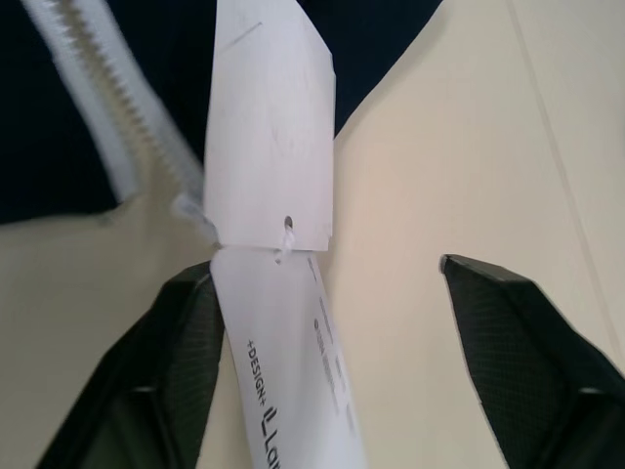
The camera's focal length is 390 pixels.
**Question:** quick q: point (233, 255) under 100 millimetres from the cam? True or false?
**Answer:** true

**Question:** Can you tell how far point (87, 168) is from the camera?
**Answer:** 113 millimetres

**Question:** I want to know how far point (87, 168) is from point (323, 64).
**Answer:** 90 millimetres

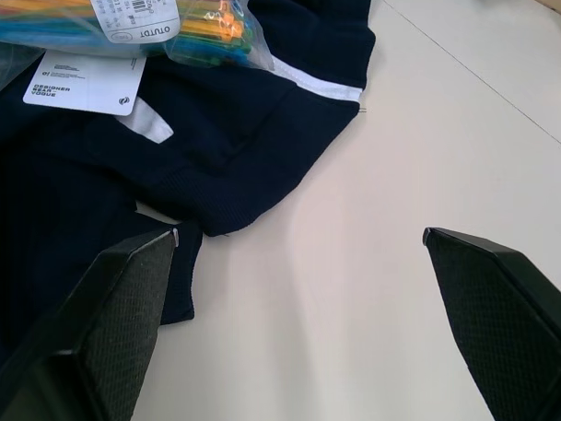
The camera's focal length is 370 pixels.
**Question:** quick q: point (99, 106) under 100 millimetres from the cam? True or false?
**Answer:** false

**Question:** Can you tell how far point (274, 56) is from the camera?
**Answer:** 252 millimetres

**Question:** I want to know how far point (160, 192) is from point (359, 99).
**Answer:** 175 millimetres

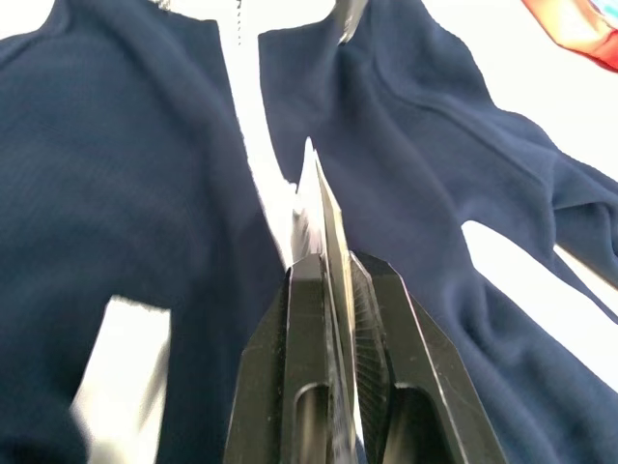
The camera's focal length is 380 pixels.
**Question:** quick q: point (458, 268) under 400 millimetres from the cam? True or false?
**Answer:** true

**Question:** Can you tell how far point (237, 213) is from the camera?
**Answer:** 142 millimetres

**Question:** I want to know how far point (181, 242) is from point (150, 165).
**Answer:** 32 millimetres

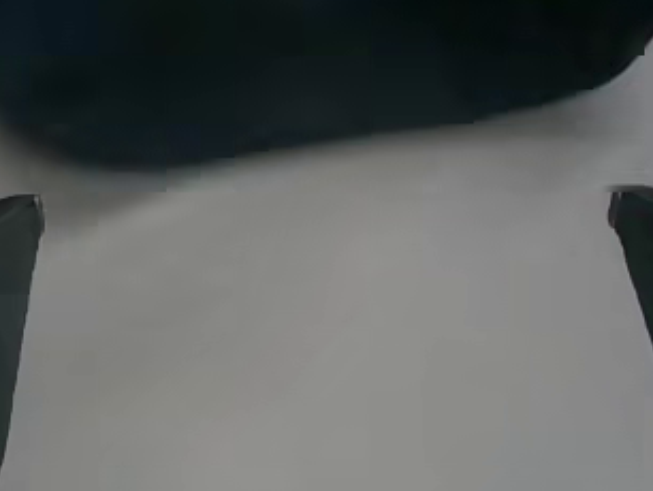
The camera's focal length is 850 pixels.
**Question:** quick q: point (319, 137) under 300 millimetres from the cam? True or false?
**Answer:** true

**Question:** Can you tell how far point (566, 24) is from the camera?
**Answer:** 203 millimetres

**Question:** I want to know how far point (11, 381) is from point (319, 137).
**Answer:** 123 millimetres

